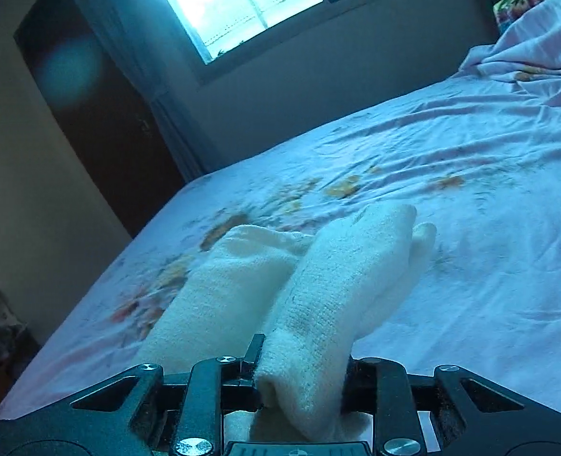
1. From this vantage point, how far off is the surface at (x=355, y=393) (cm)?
9.0 cm
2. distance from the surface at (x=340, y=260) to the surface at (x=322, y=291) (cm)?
1.6 cm
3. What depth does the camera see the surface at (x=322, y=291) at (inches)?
4.5 in
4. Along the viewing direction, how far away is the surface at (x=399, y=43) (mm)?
1512 mm
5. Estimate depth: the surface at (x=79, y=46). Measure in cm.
192.6 cm
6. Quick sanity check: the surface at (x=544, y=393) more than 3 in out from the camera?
Yes
